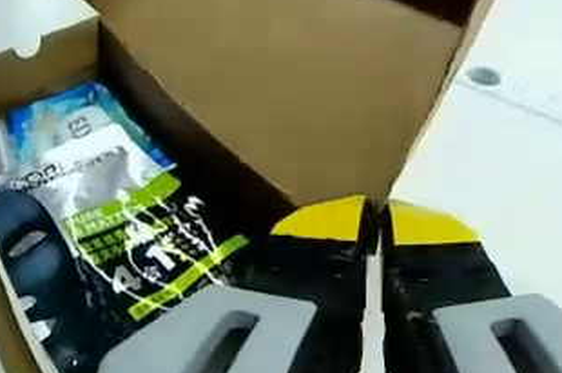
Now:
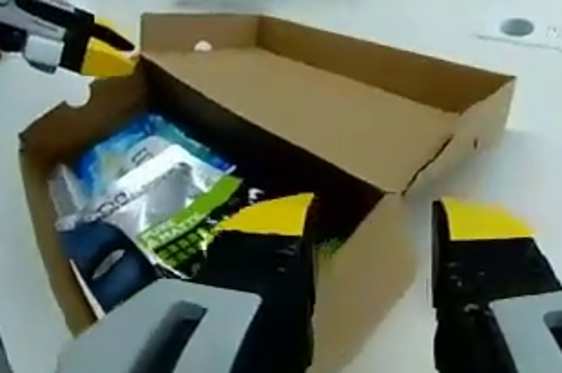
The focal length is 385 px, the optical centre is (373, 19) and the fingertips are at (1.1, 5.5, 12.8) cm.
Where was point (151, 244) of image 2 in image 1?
[75, 233]
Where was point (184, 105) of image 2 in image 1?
[130, 84]
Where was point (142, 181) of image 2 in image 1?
[75, 158]
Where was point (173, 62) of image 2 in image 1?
[130, 34]
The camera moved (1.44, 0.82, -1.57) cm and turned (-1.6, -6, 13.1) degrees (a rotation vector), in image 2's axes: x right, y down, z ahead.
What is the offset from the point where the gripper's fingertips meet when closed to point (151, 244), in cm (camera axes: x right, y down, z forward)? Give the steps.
Match in image 1: (75, 233)
Lens distortion: too large to triangulate
Depth ≈ 15.1 cm
Right of the camera ≈ -11.6 cm
Down from the camera ≈ 11.8 cm
From the fingertips = (right, down, depth) - fingertips = (-11.6, 11.8, 15.1) - (1.1, 5.5, 12.8) = (-12.7, 6.3, 2.3) cm
Is that point where the fingertips would close? no
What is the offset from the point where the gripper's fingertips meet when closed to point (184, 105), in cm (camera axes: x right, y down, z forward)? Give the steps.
Match in image 1: (130, 84)
Lens distortion: too large to triangulate
Depth ≈ 27.6 cm
Right of the camera ≈ -15.2 cm
Down from the camera ≈ 6.9 cm
From the fingertips = (right, down, depth) - fingertips = (-15.2, 6.9, 27.6) - (1.1, 5.5, 12.8) = (-16.3, 1.4, 14.8) cm
Is that point where the fingertips would close? no
